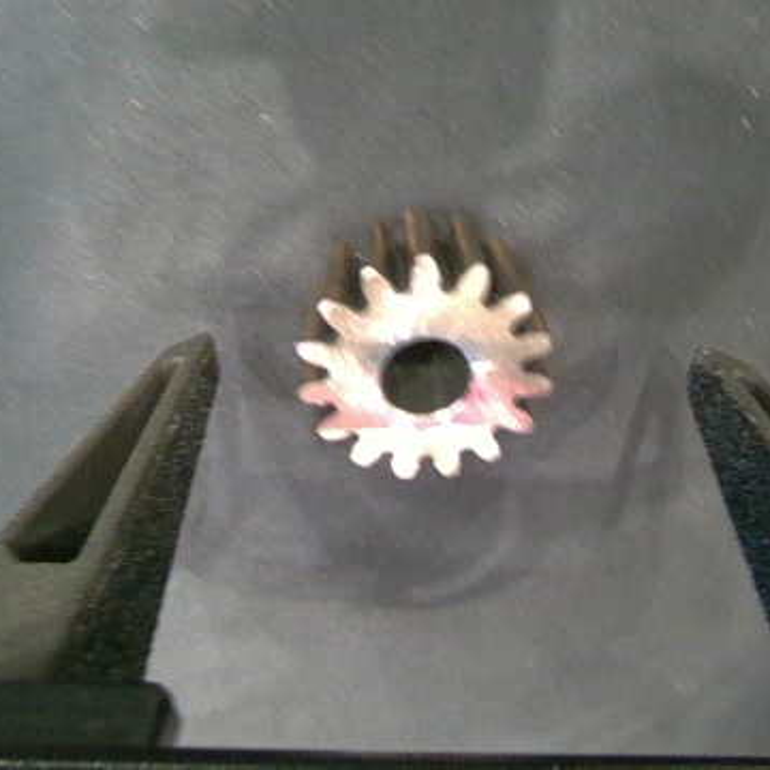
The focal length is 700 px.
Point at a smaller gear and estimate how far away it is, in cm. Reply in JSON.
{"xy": [426, 356], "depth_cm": 11.4}
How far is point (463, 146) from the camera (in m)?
0.12
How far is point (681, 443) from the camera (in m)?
0.15
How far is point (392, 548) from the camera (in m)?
0.17
